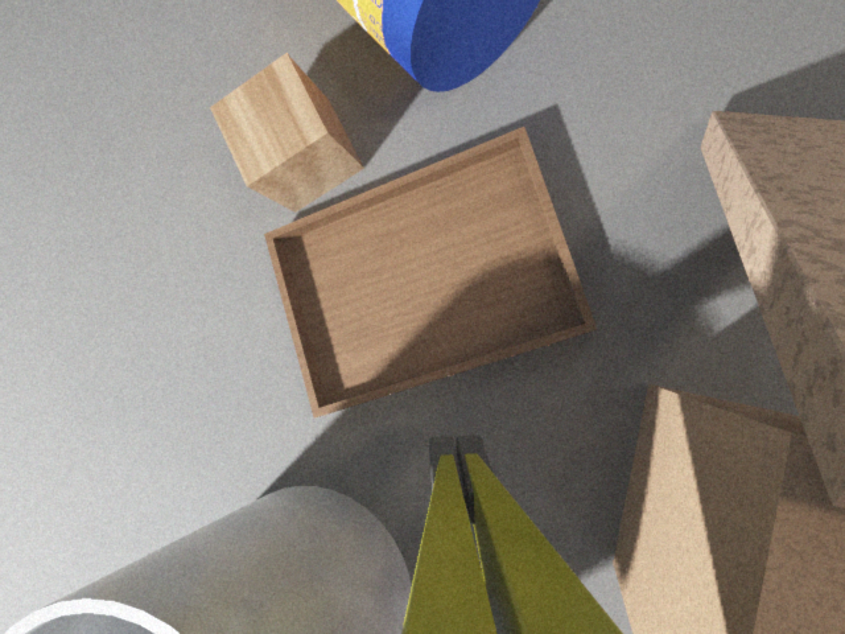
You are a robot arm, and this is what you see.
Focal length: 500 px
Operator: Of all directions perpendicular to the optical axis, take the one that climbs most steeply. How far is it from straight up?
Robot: about 75 deg
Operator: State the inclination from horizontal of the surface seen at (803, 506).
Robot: about 0 deg
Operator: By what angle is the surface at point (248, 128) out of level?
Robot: about 0 deg
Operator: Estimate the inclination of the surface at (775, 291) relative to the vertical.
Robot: about 0 deg
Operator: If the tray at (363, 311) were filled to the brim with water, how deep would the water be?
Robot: about 9 millimetres
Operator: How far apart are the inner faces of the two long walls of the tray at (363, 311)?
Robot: about 73 millimetres
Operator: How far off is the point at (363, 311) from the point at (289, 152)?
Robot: about 67 millimetres
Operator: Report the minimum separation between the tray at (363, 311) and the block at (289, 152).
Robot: about 9 millimetres
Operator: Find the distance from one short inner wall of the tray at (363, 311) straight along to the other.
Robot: about 106 millimetres
